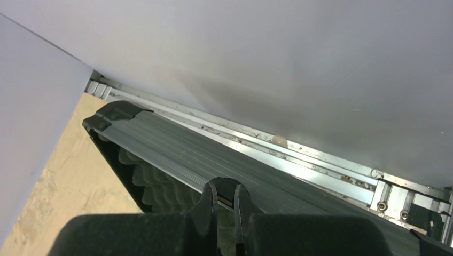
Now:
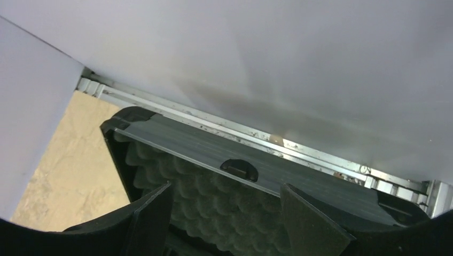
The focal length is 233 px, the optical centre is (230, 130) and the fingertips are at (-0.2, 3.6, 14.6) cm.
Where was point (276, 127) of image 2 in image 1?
[280, 127]
